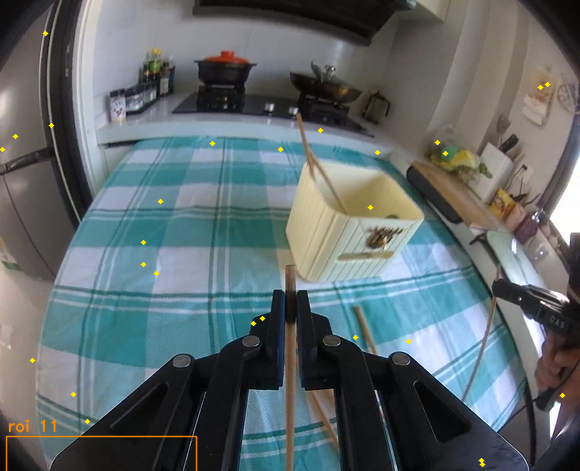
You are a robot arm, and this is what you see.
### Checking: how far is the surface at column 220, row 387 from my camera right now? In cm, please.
The surface at column 220, row 387 lies at roughly 5.4 centimeters from the camera.

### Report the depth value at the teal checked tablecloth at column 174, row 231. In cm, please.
The distance between the camera and the teal checked tablecloth at column 174, row 231 comes out to 32.2 centimeters.

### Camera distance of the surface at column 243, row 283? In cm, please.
The distance from the camera to the surface at column 243, row 283 is 28.9 centimeters.

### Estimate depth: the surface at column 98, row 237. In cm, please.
The distance between the camera and the surface at column 98, row 237 comes out to 27.3 centimeters.

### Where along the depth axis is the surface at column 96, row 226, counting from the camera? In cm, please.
From where the picture was taken, the surface at column 96, row 226 is about 28.5 centimeters away.

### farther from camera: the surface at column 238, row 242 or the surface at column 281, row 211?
In terms of distance to the camera, between the surface at column 238, row 242 and the surface at column 281, row 211 the larger belongs to the surface at column 281, row 211.

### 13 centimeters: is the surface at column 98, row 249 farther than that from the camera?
Yes

